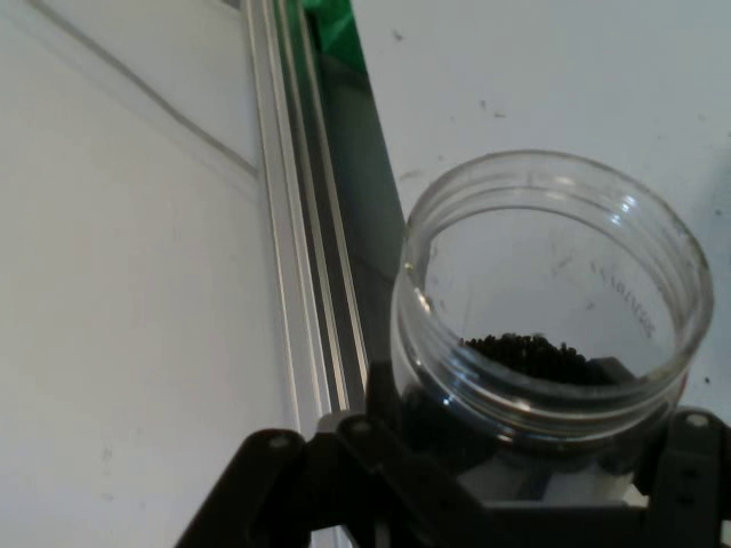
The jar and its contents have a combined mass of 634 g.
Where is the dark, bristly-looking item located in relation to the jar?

The dark, bristly-looking item is inside the jar.

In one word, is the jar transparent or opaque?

Transparent

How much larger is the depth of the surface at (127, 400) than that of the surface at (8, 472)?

Depth difference is 7.4 centimeters.

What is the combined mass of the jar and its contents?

634 g

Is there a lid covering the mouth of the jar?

No, there is no lid covering the mouth of the jar.

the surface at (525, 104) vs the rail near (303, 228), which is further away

That would be the rail near (303, 228).

